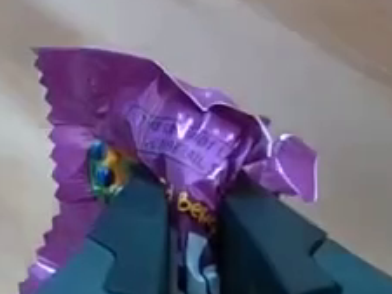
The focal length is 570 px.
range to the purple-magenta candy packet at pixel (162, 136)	4.0 in
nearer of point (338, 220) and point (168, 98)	point (168, 98)
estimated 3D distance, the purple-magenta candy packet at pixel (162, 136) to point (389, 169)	4.0 in
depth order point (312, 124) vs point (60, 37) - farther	point (60, 37)
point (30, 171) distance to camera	9.1 in
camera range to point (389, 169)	7.1 in
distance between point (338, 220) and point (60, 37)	5.2 in
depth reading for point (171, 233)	3.4 in
